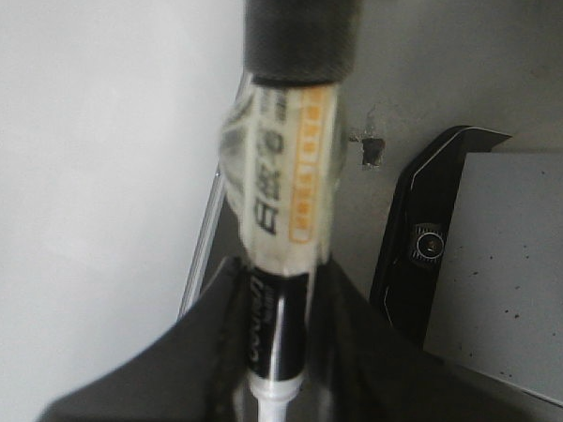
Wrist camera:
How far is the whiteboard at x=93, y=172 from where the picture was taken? Roughly 0.311 meters
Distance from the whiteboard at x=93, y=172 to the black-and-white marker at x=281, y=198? Roughly 0.252 meters
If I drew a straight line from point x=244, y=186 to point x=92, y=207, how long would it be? Roughly 0.249 meters
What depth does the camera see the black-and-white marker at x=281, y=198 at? Roughly 0.095 meters
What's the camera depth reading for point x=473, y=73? Roughly 1.071 meters
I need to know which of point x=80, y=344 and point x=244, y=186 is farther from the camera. Point x=80, y=344
